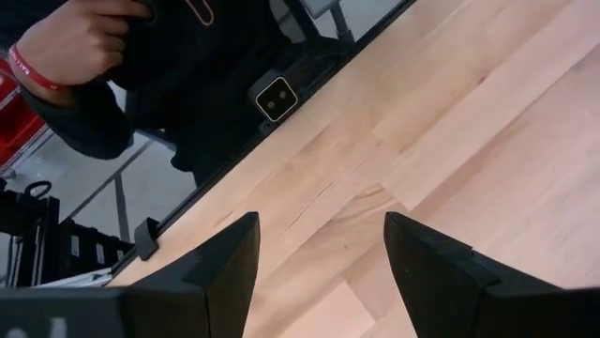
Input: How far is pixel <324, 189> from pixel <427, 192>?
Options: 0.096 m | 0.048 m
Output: 0.096 m
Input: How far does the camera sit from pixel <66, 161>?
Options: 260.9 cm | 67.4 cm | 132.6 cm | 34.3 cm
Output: 260.9 cm
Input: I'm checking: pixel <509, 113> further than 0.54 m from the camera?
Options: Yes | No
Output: No
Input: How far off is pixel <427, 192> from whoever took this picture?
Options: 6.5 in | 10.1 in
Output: 10.1 in
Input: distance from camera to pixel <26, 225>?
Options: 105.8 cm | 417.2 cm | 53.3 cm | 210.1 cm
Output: 53.3 cm
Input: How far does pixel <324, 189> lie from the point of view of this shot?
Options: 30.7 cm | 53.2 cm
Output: 30.7 cm
